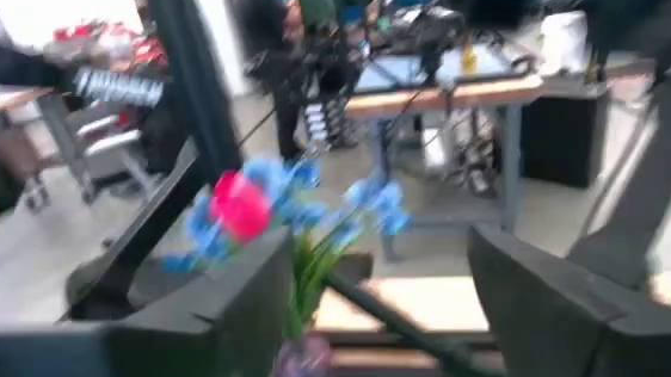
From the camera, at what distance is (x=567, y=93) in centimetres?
217.0

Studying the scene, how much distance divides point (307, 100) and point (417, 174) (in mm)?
902

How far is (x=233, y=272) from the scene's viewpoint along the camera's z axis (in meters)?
0.08

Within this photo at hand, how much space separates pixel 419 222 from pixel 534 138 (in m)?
1.02

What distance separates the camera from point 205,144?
348 millimetres

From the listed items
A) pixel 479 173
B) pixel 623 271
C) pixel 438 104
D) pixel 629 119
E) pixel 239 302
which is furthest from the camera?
pixel 629 119

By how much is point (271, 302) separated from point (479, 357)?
434 millimetres

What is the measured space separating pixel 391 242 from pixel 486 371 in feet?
5.32

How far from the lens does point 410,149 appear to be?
277.7 cm

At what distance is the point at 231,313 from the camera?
0.223ft

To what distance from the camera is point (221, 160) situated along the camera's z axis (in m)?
0.36

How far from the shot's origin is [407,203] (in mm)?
2110

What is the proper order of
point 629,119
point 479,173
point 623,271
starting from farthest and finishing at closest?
point 629,119 → point 479,173 → point 623,271

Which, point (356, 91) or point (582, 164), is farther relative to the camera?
point (582, 164)

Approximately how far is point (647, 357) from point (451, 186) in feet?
7.28

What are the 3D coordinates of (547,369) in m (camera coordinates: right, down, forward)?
(0.041, 0.035, 0.075)

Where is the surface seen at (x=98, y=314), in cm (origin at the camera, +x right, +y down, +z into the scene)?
(-31.0, 16.4, 50.8)

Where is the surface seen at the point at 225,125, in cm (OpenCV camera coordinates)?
(-9.9, -5.6, 34.7)

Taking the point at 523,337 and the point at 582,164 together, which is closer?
the point at 523,337

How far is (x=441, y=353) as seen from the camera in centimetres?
43.4

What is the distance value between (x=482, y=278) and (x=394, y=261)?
1867mm

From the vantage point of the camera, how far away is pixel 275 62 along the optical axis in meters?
1.74

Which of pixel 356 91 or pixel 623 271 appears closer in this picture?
pixel 623 271
